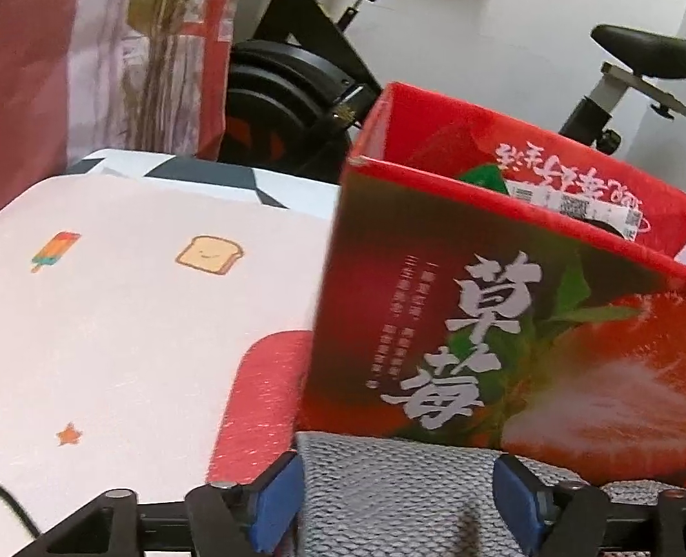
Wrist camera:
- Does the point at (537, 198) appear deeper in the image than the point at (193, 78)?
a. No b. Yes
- a
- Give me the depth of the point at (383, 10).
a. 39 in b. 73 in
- a
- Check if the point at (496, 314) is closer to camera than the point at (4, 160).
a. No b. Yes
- b
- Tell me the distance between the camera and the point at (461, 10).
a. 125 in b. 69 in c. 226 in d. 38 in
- d
